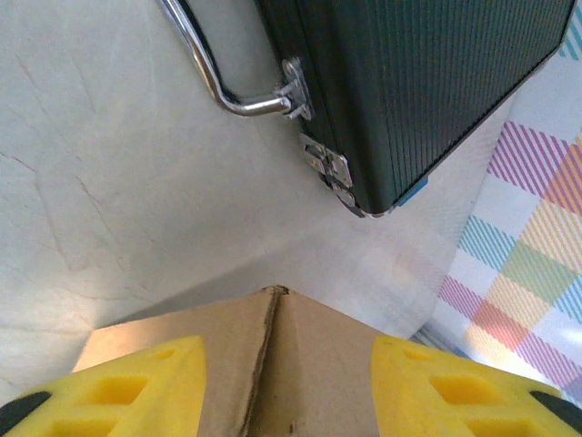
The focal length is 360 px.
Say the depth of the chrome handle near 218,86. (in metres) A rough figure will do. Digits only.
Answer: 0.17
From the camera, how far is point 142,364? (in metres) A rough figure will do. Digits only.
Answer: 0.07
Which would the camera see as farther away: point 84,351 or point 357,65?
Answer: point 84,351
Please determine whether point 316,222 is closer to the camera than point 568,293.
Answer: yes
